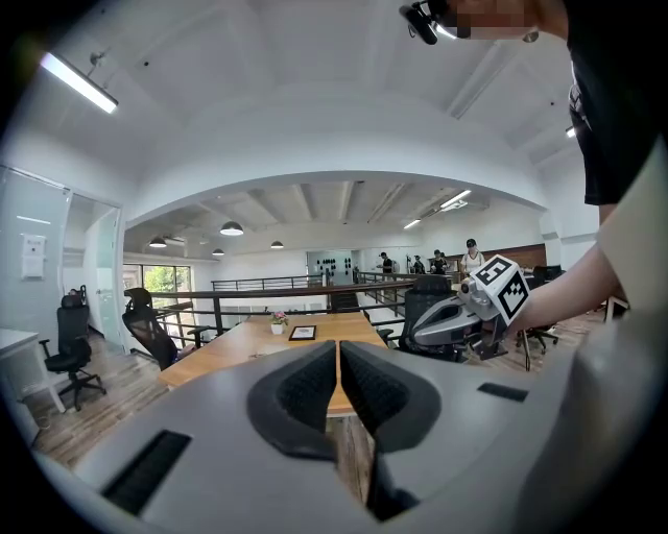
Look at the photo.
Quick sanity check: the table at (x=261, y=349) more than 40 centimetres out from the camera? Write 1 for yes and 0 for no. 1
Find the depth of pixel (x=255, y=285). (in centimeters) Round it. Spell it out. Six hundred thirty-seven centimetres
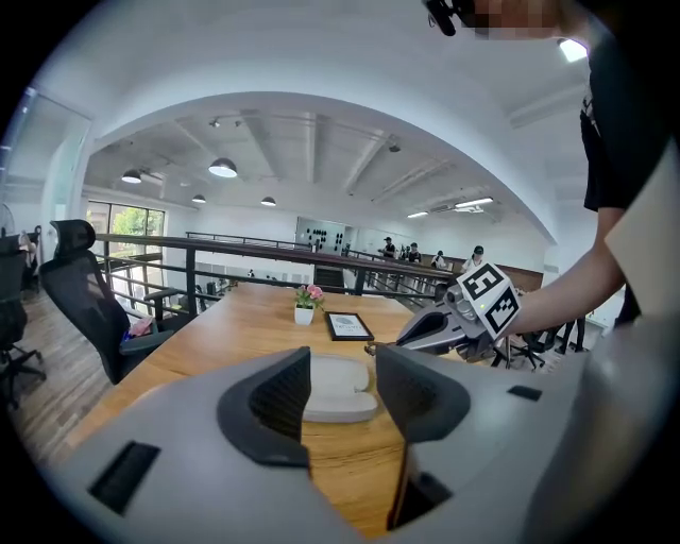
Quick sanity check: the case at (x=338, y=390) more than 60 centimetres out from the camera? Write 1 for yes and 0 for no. 0
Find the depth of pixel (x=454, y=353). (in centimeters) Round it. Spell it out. Forty-nine centimetres
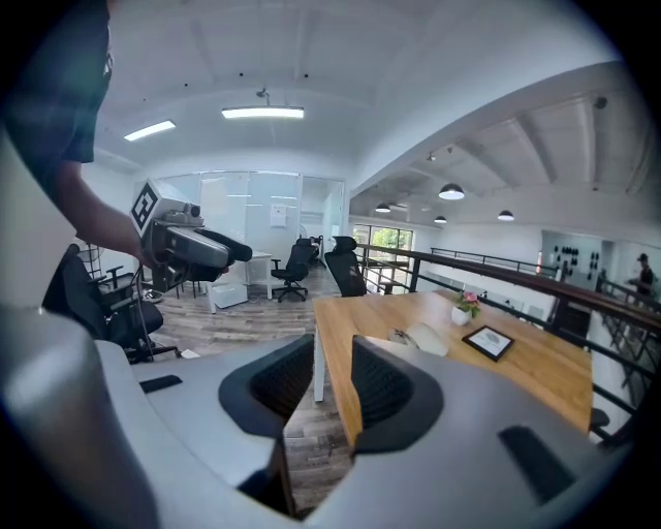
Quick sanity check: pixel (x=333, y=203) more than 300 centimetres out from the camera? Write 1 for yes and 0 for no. 1
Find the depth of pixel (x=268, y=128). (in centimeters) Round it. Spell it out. Two hundred fifty-five centimetres
